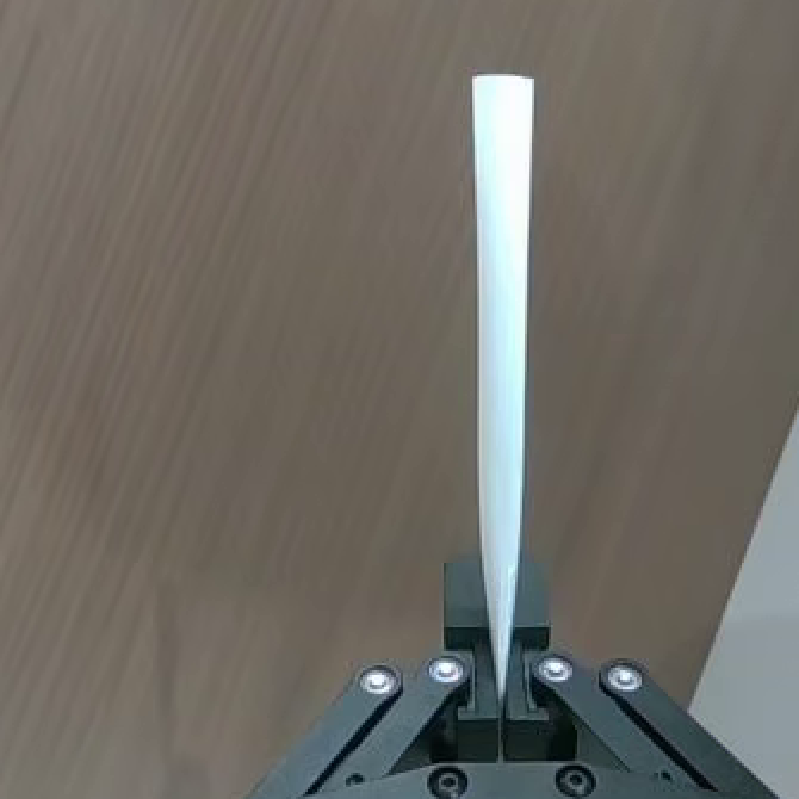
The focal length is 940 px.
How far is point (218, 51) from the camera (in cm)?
31.1
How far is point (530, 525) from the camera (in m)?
0.531
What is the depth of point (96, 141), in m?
0.290
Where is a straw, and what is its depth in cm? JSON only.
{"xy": [506, 349], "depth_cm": 15.4}
